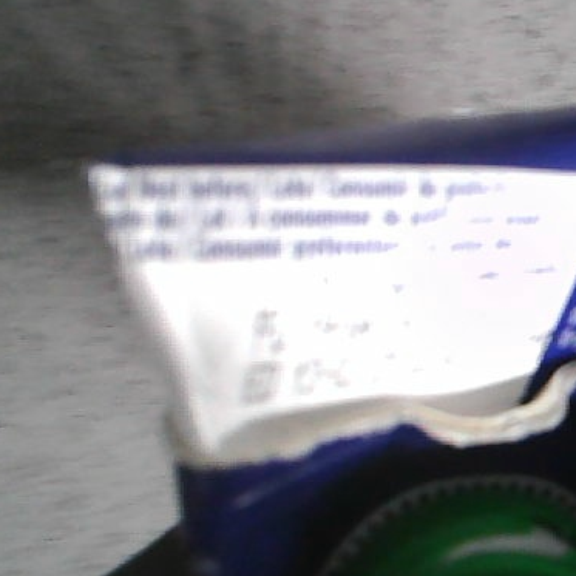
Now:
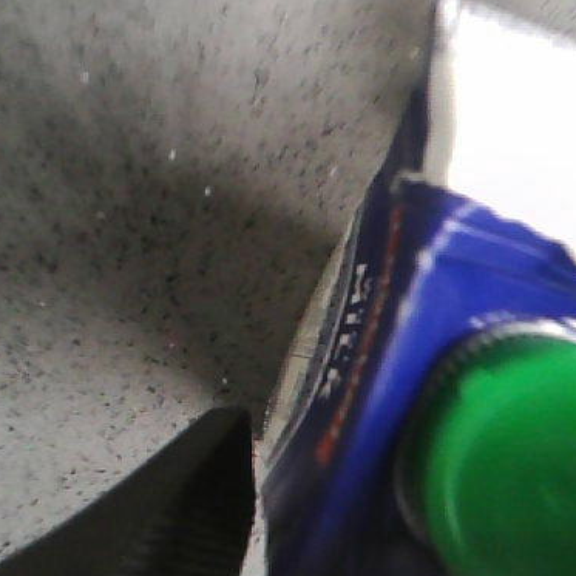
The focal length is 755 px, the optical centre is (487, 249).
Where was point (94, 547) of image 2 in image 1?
on the gripper
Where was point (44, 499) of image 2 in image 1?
out of view
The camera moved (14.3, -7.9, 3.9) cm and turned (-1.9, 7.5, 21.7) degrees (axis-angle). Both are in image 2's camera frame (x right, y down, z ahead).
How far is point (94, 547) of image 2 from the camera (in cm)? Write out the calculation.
In image 1: it moves with the camera, so can't triangulate
Depth ~ 7.4 cm
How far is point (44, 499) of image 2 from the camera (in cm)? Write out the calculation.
In image 1: out of view, so can't triangulate
Depth ~ 24.7 cm
